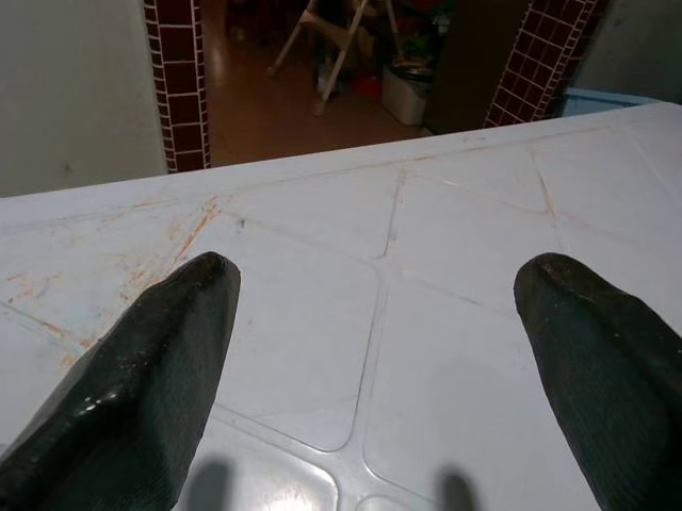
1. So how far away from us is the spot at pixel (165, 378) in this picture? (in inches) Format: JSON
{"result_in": 2.5}
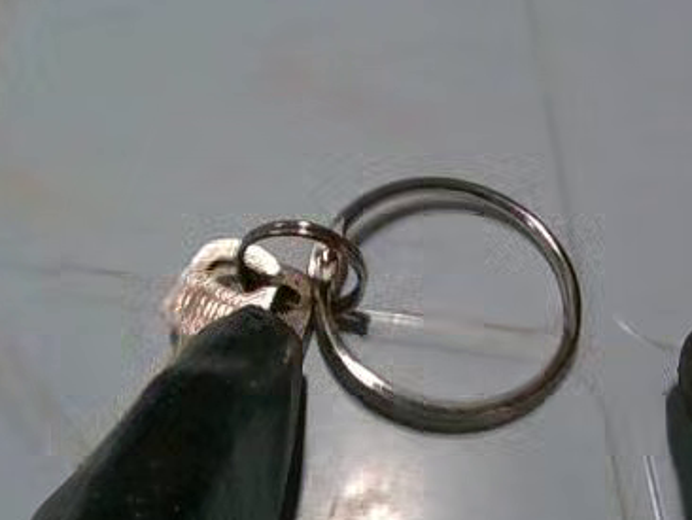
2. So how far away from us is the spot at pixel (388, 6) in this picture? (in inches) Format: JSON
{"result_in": 6.2}
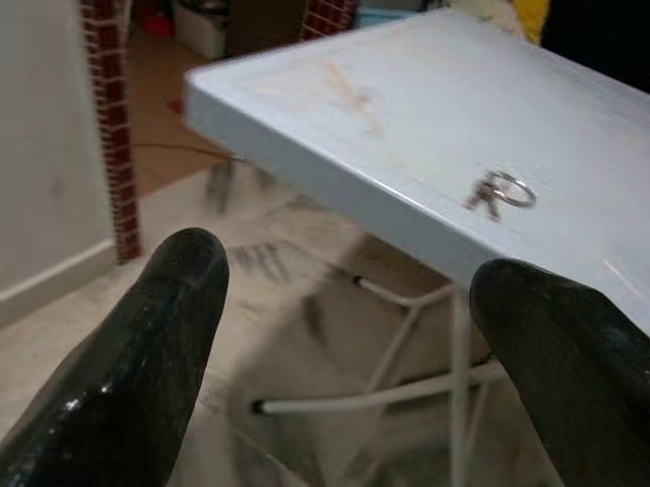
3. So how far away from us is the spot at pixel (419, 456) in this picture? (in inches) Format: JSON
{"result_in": 35.0}
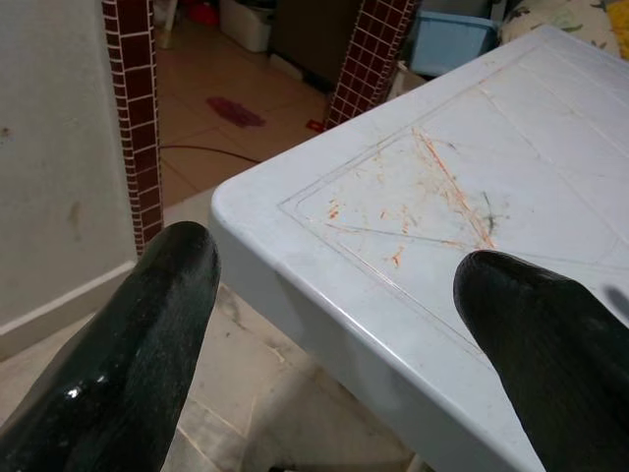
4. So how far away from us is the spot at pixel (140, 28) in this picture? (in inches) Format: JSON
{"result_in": 22.9}
